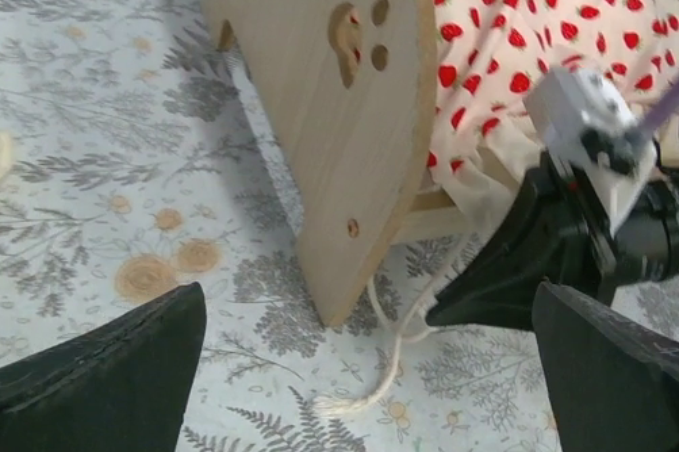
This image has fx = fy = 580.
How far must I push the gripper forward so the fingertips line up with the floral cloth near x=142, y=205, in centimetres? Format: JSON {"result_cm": 21.4}
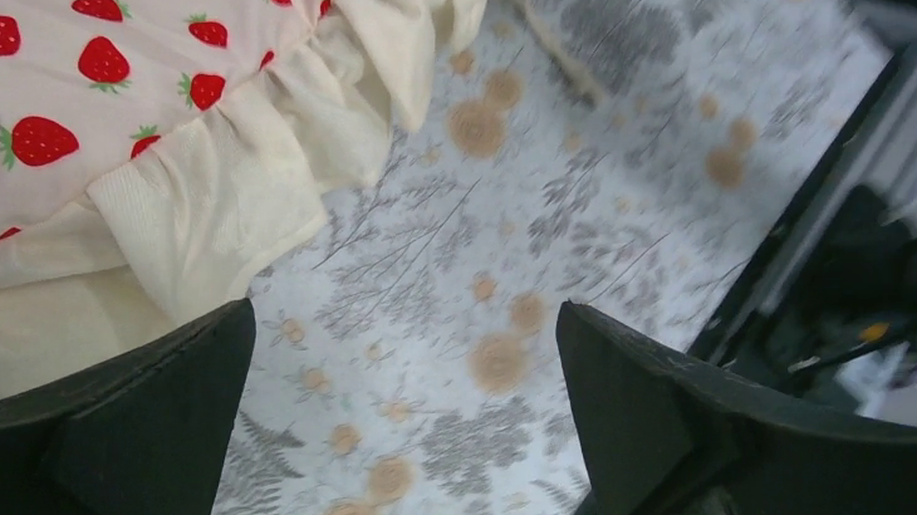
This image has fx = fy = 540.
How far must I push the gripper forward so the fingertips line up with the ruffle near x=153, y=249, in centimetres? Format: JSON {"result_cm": 3.4}
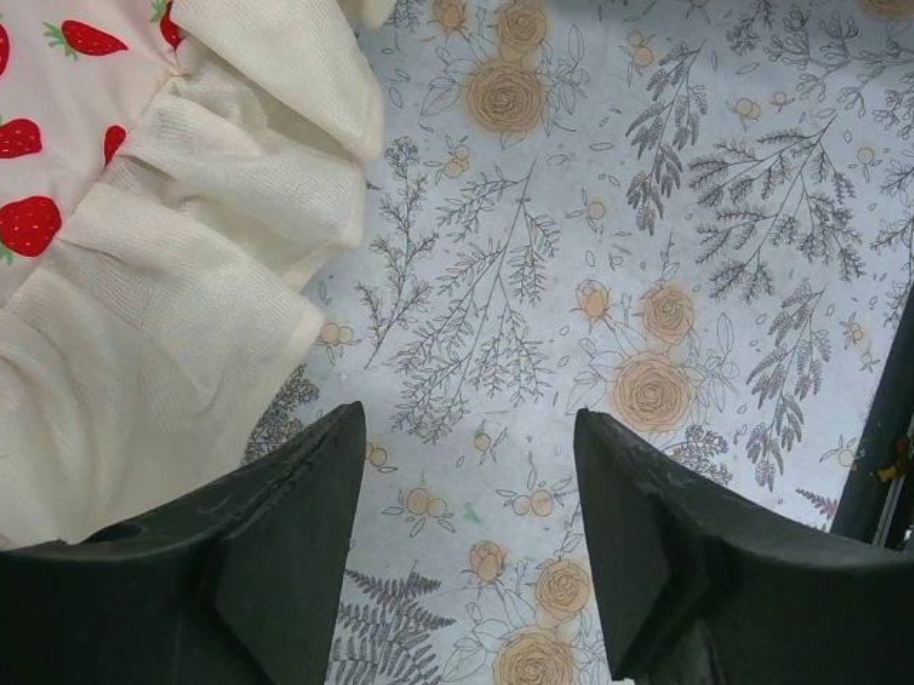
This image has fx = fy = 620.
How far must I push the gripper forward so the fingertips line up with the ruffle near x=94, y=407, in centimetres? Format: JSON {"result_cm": 0.8}
